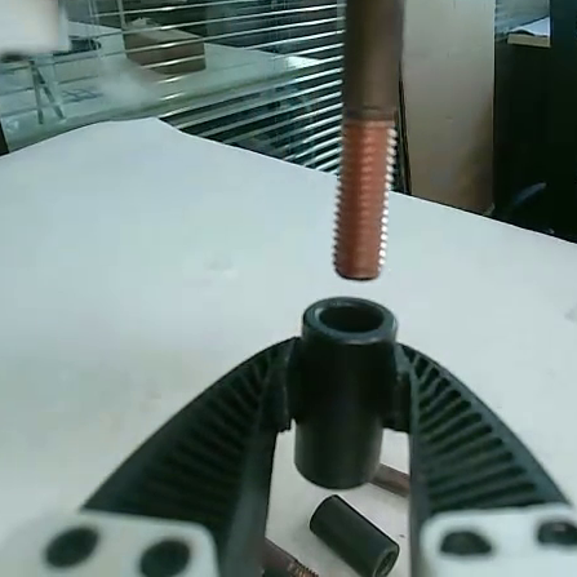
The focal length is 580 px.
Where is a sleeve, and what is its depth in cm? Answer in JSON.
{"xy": [344, 396], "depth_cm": 12.2}
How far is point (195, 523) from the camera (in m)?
0.08
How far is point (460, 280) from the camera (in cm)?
47.4
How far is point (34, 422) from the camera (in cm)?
32.3
